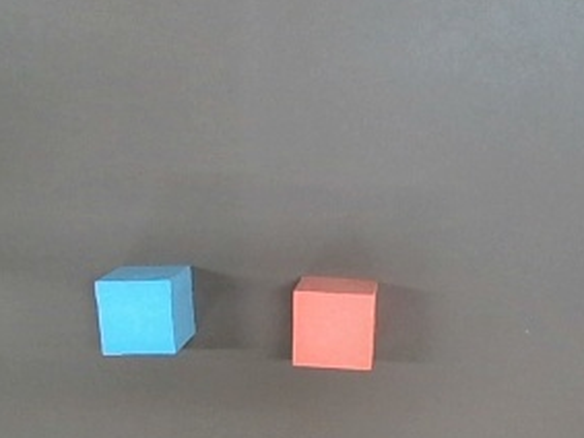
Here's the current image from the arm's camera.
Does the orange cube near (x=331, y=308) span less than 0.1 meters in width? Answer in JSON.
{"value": true}
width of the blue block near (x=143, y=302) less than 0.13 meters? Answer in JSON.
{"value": true}
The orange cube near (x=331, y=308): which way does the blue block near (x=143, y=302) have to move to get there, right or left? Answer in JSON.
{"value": "right"}
